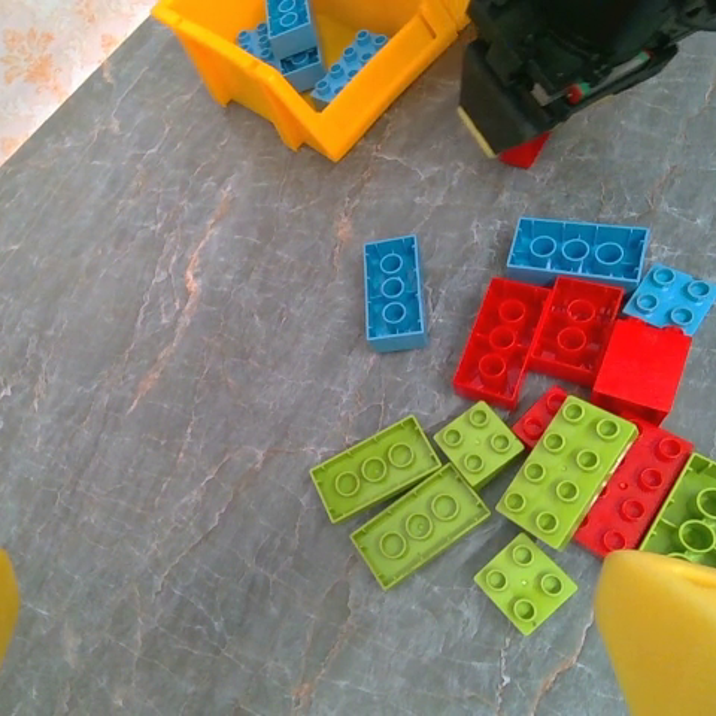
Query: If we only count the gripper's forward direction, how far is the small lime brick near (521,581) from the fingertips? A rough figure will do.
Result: roughly 12 centimeters
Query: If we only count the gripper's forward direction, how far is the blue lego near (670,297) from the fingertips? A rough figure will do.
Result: roughly 20 centimeters
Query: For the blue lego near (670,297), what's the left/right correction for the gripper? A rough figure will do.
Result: 18 centimeters right
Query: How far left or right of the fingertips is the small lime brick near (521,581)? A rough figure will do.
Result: 10 centimeters right
